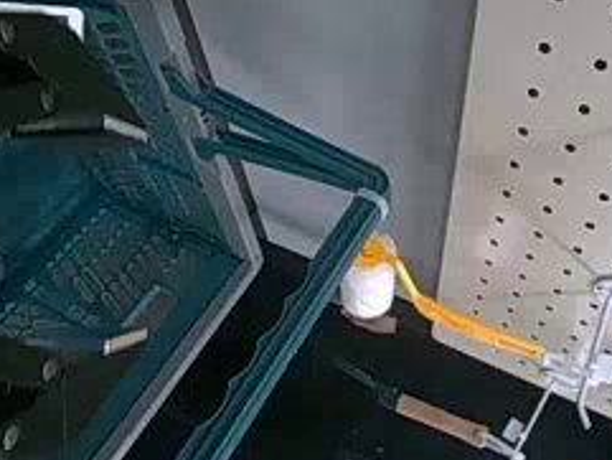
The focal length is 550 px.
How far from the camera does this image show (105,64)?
30.9 cm

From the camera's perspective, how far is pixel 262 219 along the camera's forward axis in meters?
0.714

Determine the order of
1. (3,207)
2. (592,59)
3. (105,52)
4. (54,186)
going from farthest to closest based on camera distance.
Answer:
(54,186), (3,207), (105,52), (592,59)

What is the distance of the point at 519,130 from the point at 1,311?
0.369 meters

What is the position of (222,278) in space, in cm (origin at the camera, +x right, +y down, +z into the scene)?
(-5.9, 3.5, 41.1)

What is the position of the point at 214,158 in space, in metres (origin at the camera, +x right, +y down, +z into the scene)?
(-0.051, -0.040, 0.323)

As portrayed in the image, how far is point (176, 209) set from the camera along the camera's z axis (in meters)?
0.412

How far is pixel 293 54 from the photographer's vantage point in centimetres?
43.9

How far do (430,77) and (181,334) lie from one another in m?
0.247

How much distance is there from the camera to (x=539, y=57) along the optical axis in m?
0.274

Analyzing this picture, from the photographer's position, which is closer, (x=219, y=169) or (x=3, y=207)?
(x=219, y=169)

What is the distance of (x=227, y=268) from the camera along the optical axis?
41.5 cm

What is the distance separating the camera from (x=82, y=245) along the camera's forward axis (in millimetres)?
438

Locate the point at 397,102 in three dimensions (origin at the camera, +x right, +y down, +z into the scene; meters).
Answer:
(0.069, -0.096, 0.412)

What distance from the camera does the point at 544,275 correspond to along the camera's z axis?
0.402 meters

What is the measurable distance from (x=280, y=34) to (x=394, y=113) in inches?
4.16

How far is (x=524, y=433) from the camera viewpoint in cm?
49.1

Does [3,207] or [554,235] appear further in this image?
[3,207]

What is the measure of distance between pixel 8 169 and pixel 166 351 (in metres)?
0.162

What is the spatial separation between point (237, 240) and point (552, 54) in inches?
9.12

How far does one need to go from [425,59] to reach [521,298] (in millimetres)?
214

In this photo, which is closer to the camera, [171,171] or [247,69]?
[171,171]

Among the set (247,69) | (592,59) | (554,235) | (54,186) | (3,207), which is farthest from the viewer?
(247,69)
